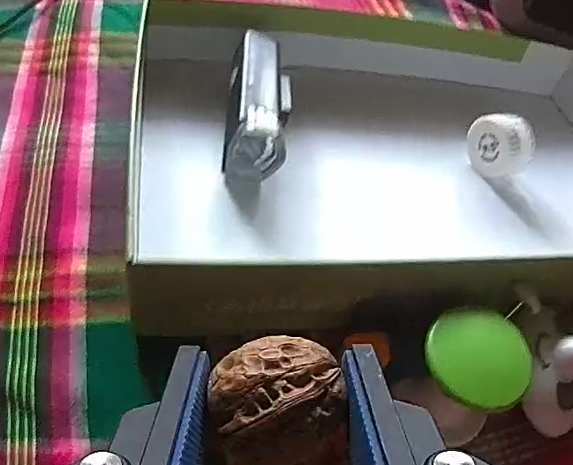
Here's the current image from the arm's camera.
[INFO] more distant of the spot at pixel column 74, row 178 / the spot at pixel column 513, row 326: the spot at pixel column 74, row 178
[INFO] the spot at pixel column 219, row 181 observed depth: 200 millimeters
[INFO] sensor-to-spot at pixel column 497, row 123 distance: 220 millimeters
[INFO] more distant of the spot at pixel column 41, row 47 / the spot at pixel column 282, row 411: the spot at pixel column 41, row 47
